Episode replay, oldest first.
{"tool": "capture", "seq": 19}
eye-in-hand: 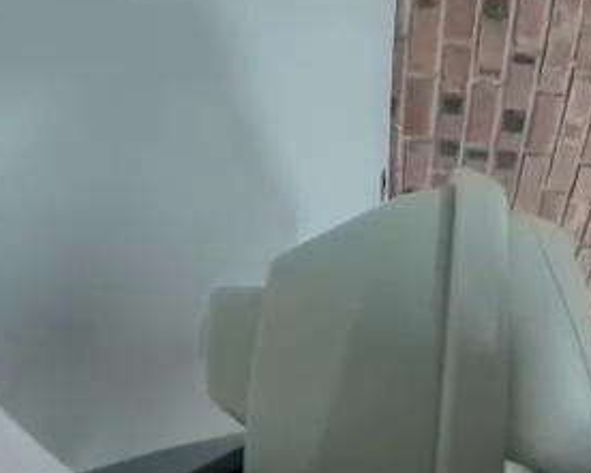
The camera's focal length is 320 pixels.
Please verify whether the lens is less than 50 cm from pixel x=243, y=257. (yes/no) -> Yes
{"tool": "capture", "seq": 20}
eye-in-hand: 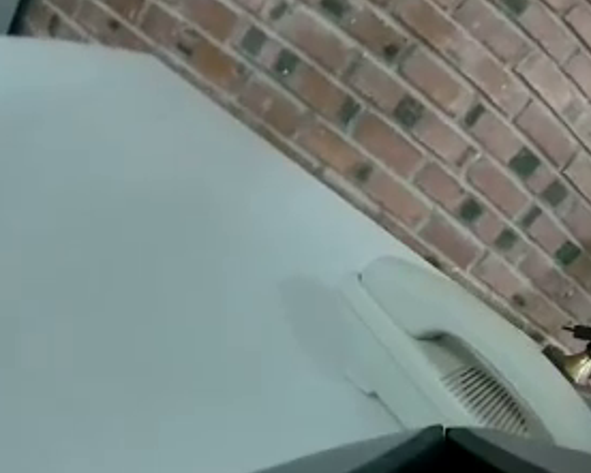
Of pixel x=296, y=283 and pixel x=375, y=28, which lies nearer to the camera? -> Pixel x=296, y=283
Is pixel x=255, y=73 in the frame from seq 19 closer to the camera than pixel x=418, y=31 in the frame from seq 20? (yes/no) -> Yes
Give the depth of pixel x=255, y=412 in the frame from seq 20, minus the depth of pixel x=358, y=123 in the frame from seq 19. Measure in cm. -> -21.6 cm
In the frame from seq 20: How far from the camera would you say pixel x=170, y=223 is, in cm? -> Approx. 25.9 cm
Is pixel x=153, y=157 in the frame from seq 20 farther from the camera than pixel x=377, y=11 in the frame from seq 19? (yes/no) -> No
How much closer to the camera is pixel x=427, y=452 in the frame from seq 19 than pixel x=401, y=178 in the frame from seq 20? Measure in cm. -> 43.1 cm
